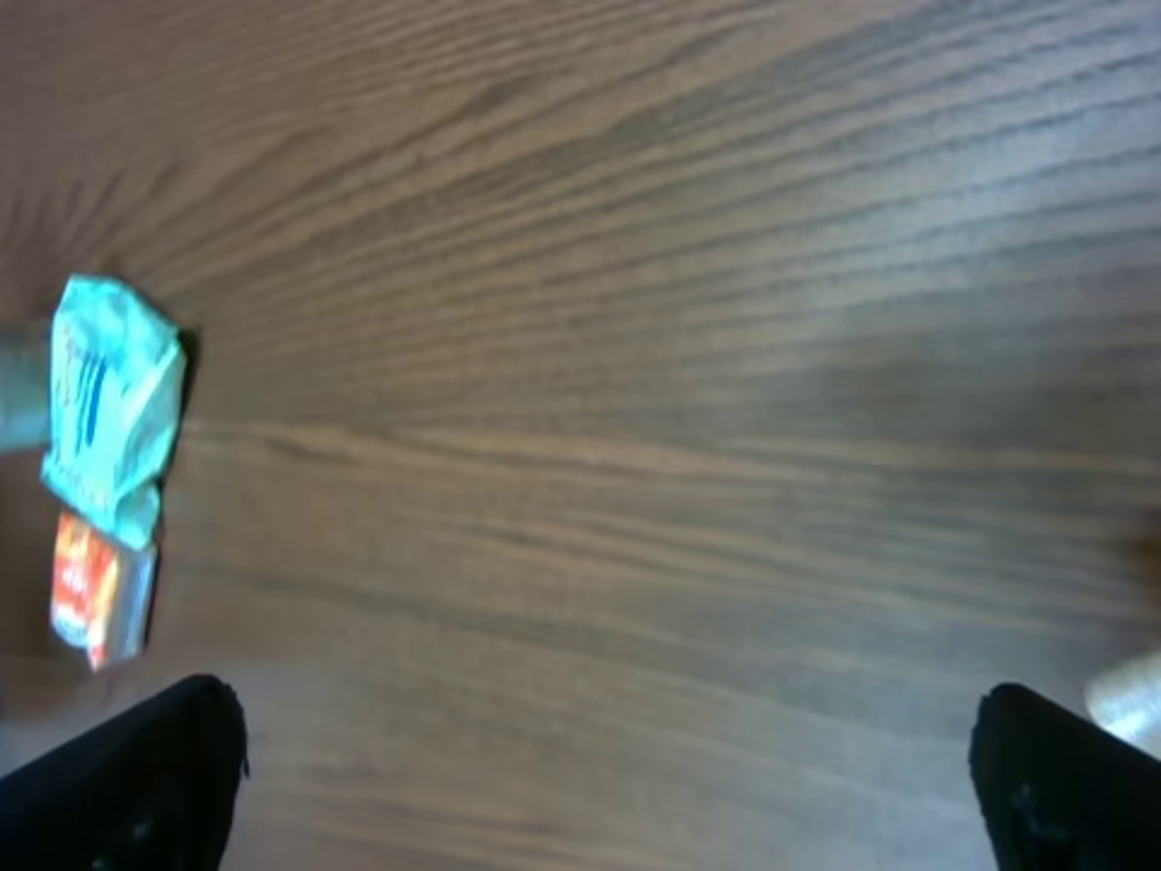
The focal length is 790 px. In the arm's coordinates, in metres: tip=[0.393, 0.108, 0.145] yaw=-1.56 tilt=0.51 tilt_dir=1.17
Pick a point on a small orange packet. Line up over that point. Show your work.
Small orange packet: at (100, 589)
Where the gripper would land: (856, 449)
Error right in the image ≈ -0.367 m
Error up in the image ≈ -0.116 m
Image right, in the arm's axes = (cos(yaw), sin(yaw)) = (cos(-1.56), sin(-1.56)) = (0.011, -1.000)
Image up, in the arm's axes = (-sin(yaw), cos(yaw)) = (1.000, 0.011)
Move = error right × image right + error up × image up = -0.367 × (0.011, -1.000) + (-0.116) × (1.000, 0.011) = (-0.120, 0.366) m
Goal = tip + move = (0.393, 0.108) + (-0.120, 0.366) = (0.273, 0.474) m
Length of the move = √((-0.120)² + 0.366²) = 0.385 m
Lined up before moving (within 0.02 m)? 0.385 ≥ 0.02, so no
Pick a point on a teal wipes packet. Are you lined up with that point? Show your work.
Teal wipes packet: at (117, 354)
Where the gripper would land: (856, 449)
Error right in the image ≈ -0.324 m
Error up in the image ≈ 0.008 m
Image right, in the arm's axes = (cos(yaw), sin(yaw)) = (cos(-1.56), sin(-1.56)) = (0.011, -1.000)
Image up, in the arm's axes = (-sin(yaw), cos(yaw)) = (1.000, 0.011)
Move = error right × image right + error up × image up = -0.324 × (0.011, -1.000) + 0.008 × (1.000, 0.011) = (0.004, 0.324) m
Goal = tip + move = (0.393, 0.108) + (0.004, 0.324) = (0.397, 0.432) m
Length of the move = √(0.004² + 0.324²) = 0.324 m
Lined up (within 0.02 m)? 0.324 ≥ 0.02, so no
